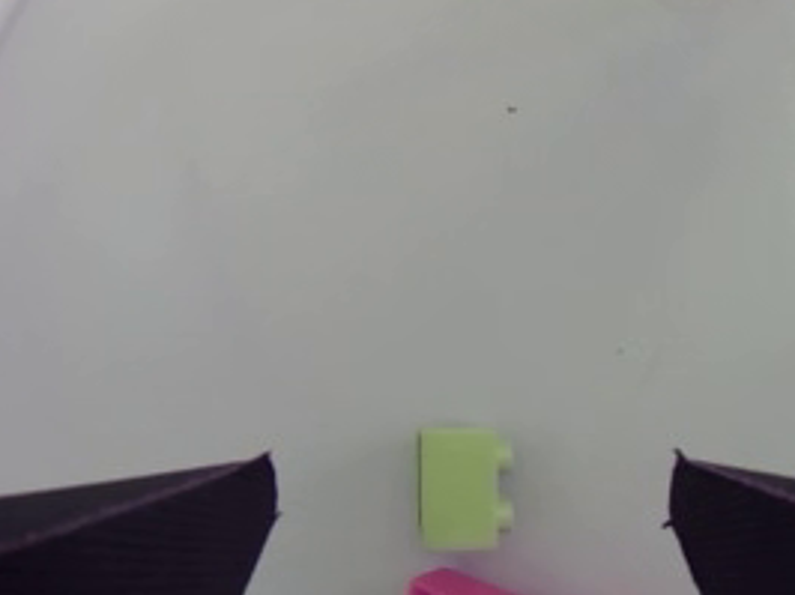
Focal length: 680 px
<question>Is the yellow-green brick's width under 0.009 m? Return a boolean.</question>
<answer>False</answer>
